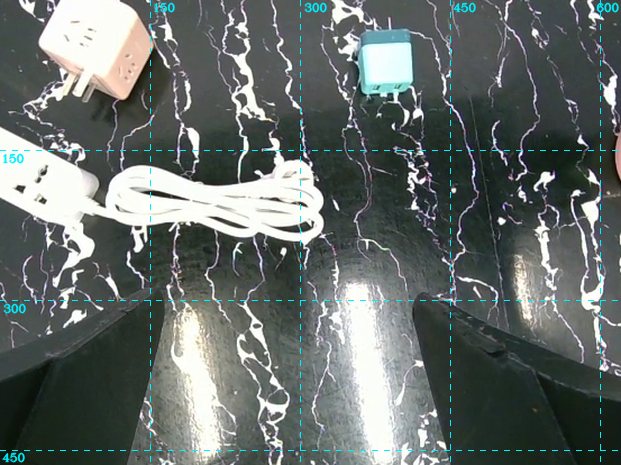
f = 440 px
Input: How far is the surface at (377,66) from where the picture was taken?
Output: about 36.3 cm
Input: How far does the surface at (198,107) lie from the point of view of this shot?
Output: about 37.8 cm
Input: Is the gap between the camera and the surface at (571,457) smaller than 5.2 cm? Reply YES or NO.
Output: NO
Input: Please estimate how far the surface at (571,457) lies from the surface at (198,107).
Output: about 36.8 cm
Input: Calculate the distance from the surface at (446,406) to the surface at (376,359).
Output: about 25.0 cm
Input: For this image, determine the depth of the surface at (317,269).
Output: about 36.8 cm
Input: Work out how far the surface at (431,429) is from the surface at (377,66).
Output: about 30.2 cm
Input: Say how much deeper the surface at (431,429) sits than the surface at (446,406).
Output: about 23.9 cm
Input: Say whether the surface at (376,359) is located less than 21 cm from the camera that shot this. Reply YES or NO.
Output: NO
